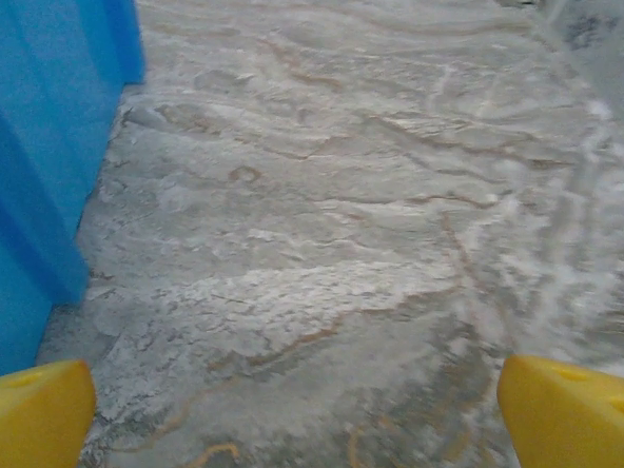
(1) How far must I push the gripper forward so the fingertips line up with the blue bin at [49, 52]? No need to be exact.
Solution: 0.08 metres.
(2) In the image, to point at the blue bin at [49, 52], up or down for the end effector?
Solution: Up.
(3) How far should the hand move laterally to line up with the blue bin at [49, 52]? No need to be exact.
Solution: 0.08 metres left.
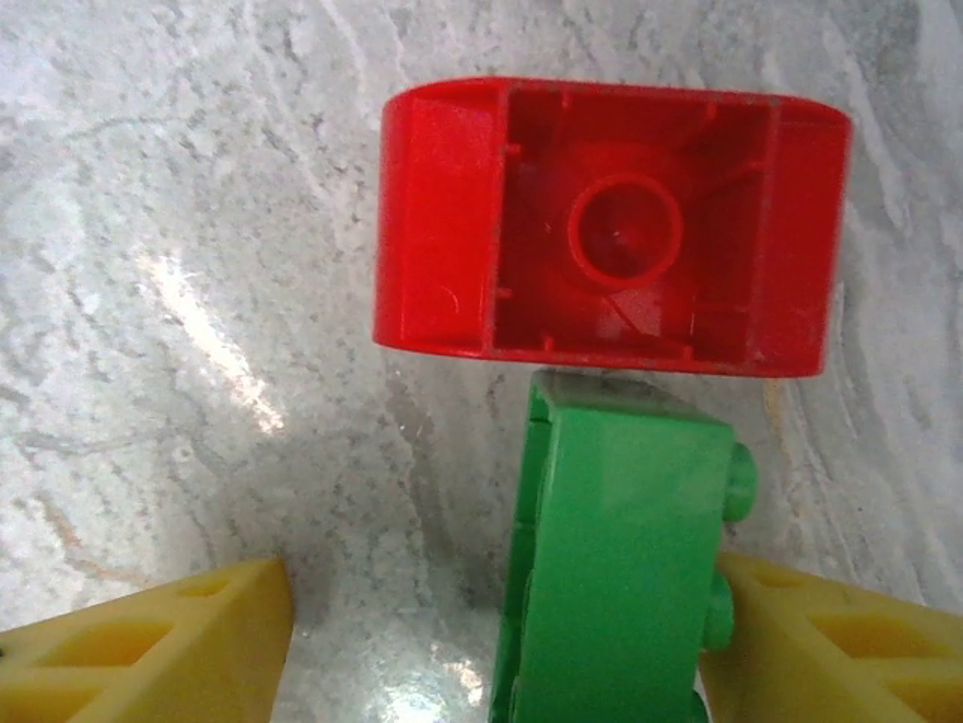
(4) In the image, to point at the green lego at [634, 478], up or down for the end effector?
Solution: Up.
